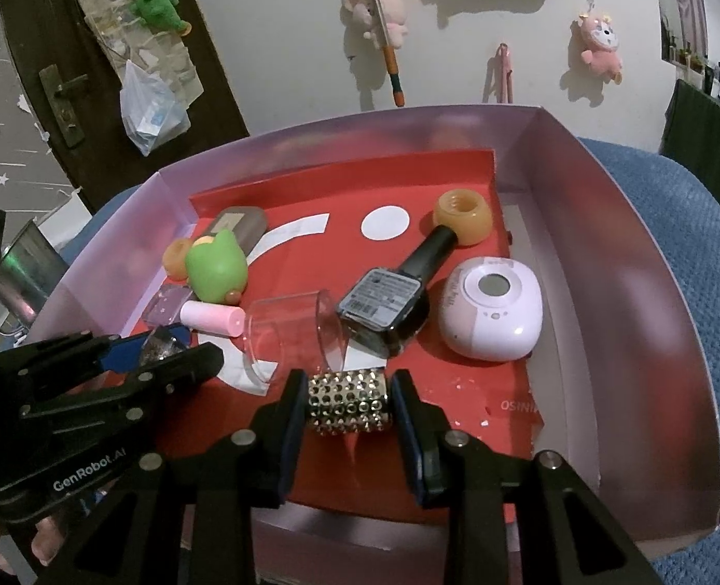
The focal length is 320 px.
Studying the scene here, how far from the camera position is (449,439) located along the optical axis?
0.08 meters

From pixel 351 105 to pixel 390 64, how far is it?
0.30 m

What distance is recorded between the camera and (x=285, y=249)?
21.4cm

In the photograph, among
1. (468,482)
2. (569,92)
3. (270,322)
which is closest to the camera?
(468,482)

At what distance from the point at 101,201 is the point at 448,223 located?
2.893 ft

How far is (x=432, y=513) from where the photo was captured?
9.2 cm

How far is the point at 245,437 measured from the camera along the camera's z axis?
75 mm

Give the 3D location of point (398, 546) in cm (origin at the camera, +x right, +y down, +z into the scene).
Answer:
(1.5, 9.1, 8.7)

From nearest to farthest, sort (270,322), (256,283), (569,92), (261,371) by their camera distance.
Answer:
(261,371)
(270,322)
(256,283)
(569,92)

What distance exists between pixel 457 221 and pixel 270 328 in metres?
0.12

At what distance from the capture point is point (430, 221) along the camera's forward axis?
19.4 centimetres

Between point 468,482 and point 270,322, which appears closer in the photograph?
point 468,482

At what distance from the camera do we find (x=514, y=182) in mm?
194

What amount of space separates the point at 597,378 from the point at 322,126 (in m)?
0.21

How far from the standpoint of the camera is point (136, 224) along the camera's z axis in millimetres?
217

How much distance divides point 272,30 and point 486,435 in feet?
4.36

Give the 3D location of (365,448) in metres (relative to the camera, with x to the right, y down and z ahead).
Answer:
(0.003, 0.062, 0.115)

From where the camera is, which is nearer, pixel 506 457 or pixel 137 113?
pixel 506 457

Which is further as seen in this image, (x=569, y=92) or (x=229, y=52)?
(x=229, y=52)

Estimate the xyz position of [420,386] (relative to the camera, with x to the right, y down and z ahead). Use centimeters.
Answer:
(2.6, 3.9, 12.9)

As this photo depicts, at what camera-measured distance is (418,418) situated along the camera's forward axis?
8.8 cm

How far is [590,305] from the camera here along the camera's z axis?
0.12m

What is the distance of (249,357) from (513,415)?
131 millimetres
